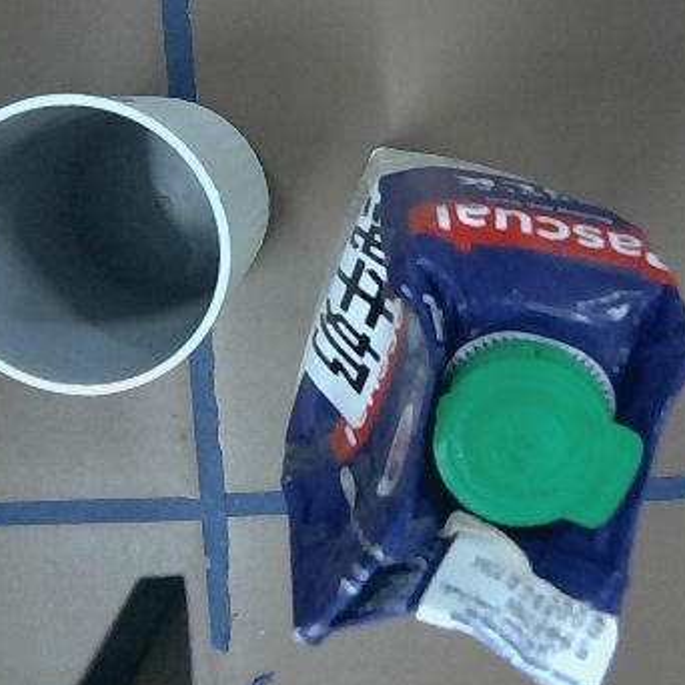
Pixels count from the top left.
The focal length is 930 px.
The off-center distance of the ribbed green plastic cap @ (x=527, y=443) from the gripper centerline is 0.010 metres right.
